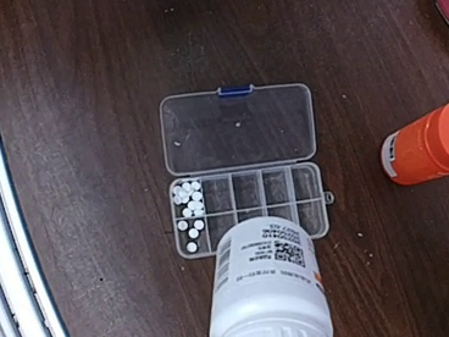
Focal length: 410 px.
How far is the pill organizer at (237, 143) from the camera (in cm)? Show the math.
Actual span ≈ 11.7 cm
Edges: (175, 178), (310, 157)
Apparent span = sqrt((310 - 175)^2 + (178 - 157)^2) = 137 px
Distance = focal length * actual span / apparent span = 410 * 11.7 / 137 = 35.0 cm
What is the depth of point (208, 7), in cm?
38.4
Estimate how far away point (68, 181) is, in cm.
32.9
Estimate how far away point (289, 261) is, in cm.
10.7
